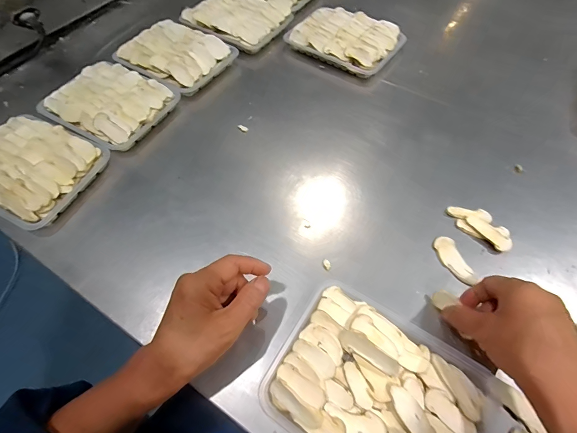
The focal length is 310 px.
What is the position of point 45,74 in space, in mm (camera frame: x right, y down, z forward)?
(-447, -261, 567)

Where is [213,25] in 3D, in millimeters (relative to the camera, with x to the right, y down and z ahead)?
(-133, -338, 546)

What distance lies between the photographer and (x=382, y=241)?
0.588m

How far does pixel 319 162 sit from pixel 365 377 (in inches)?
14.01

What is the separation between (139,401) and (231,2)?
642 mm

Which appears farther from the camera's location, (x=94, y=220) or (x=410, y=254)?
(x=410, y=254)

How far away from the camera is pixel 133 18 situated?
0.669m

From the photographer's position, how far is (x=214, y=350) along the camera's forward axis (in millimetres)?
243

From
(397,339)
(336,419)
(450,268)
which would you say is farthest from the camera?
(450,268)

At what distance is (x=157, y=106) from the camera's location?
17.73 inches

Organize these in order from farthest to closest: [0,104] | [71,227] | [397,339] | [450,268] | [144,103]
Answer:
[0,104]
[144,103]
[71,227]
[450,268]
[397,339]

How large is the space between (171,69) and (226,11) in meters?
0.173

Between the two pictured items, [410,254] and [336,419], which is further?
[410,254]

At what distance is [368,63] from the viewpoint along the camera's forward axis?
0.495 metres

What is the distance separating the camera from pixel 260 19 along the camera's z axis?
1.802 feet

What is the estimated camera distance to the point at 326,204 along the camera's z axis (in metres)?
0.563

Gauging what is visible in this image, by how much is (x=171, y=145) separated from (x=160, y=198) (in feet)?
0.341

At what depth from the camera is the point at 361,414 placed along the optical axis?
26.5 cm

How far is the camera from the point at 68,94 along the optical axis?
459 mm

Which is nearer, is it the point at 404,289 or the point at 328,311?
the point at 328,311

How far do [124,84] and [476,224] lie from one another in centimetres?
51.9

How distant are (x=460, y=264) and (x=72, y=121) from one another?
55.0cm

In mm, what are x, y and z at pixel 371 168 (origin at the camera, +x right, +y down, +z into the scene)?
(152, -87, 561)
